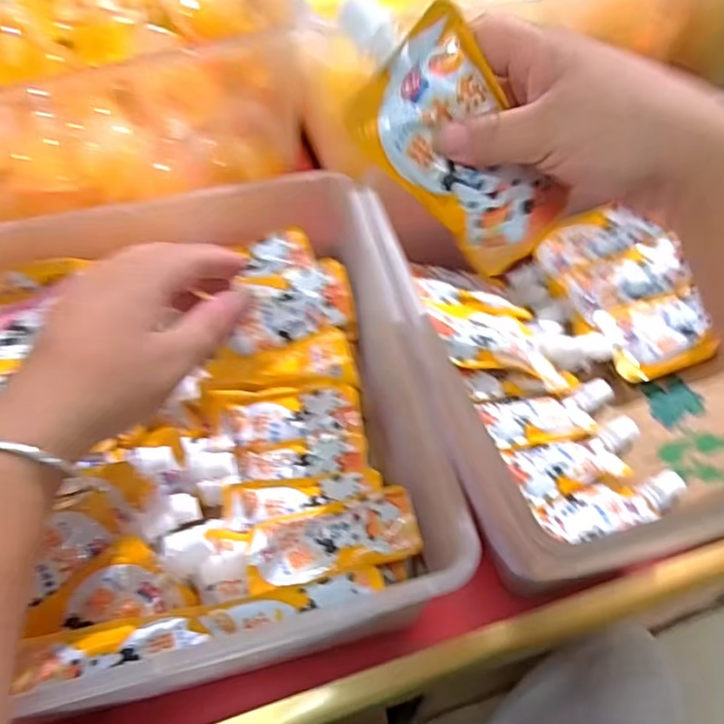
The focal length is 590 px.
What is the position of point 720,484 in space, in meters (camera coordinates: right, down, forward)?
(0.236, 0.084, 0.374)

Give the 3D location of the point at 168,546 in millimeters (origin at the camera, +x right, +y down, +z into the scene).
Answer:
(-120, 117, 354)

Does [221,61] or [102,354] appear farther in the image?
[221,61]

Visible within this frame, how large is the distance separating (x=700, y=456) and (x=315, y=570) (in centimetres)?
27.5

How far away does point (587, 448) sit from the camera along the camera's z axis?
40.1cm

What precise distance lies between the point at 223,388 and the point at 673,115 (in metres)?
0.302

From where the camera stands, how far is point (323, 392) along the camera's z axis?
1.373ft

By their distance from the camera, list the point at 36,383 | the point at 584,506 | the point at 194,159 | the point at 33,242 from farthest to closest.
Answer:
the point at 194,159 → the point at 33,242 → the point at 584,506 → the point at 36,383

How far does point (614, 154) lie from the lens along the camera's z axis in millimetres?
246

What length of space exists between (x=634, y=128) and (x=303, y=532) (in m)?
0.241

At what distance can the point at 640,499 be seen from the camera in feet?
1.221

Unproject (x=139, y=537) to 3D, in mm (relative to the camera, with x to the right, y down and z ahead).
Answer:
(-126, 103, 325)

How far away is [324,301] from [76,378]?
0.213 metres

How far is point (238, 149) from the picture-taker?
17.83 inches

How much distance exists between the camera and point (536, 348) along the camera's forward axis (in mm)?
438

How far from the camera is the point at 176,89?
0.465 meters

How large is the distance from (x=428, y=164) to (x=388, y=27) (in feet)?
0.176

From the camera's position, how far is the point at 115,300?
25.3 cm

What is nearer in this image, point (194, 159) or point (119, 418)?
point (119, 418)

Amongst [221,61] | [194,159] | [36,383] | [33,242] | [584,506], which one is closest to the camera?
[36,383]

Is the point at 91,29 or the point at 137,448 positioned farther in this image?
the point at 91,29

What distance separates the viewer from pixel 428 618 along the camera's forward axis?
362mm

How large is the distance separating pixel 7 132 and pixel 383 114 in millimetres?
264
